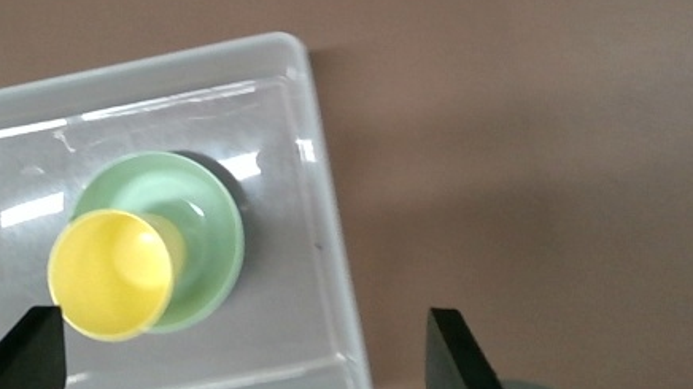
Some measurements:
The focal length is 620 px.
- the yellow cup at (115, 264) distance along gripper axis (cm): 25.0
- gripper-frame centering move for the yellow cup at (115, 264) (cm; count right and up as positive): -10.6, -6.3
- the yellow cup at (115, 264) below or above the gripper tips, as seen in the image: above
